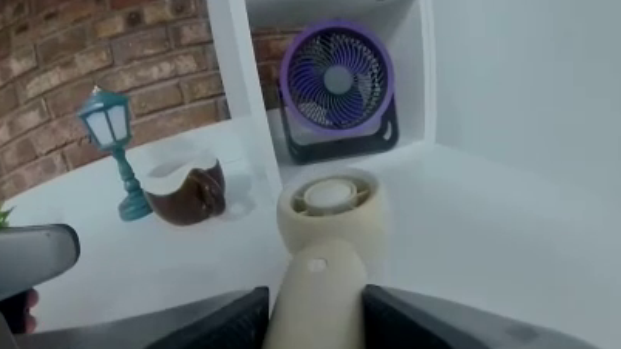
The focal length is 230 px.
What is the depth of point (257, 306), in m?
0.08
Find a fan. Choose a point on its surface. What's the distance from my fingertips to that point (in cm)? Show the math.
Where the fingertips would meet: at (300, 287), depth ~ 10.7 cm
Fan: at (335, 71), depth ~ 29.0 cm
Ahead = object depth - fingertip depth = 29.0 - 10.7 = 18.3 cm
Right of the fingertips ~ 3.4 cm
Down from the fingertips ~ -19.2 cm
Total distance = sqrt(ahead**2 + right**2 + down**2) = sqrt(18.3**2 + 3.4**2 + (-19.2)**2) = 26.7 cm
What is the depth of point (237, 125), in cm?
39.0
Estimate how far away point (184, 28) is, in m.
0.42
